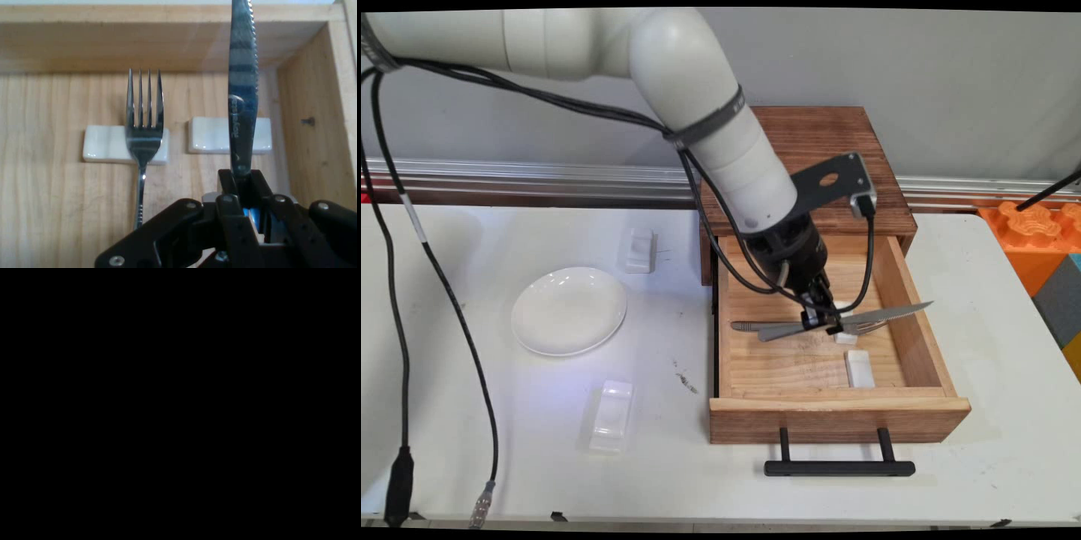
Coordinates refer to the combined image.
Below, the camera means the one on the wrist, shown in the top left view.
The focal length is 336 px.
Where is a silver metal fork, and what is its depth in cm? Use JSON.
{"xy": [143, 136], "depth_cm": 29.1}
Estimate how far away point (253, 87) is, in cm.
16.9
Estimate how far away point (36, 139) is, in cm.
31.0
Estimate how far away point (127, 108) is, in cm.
29.4
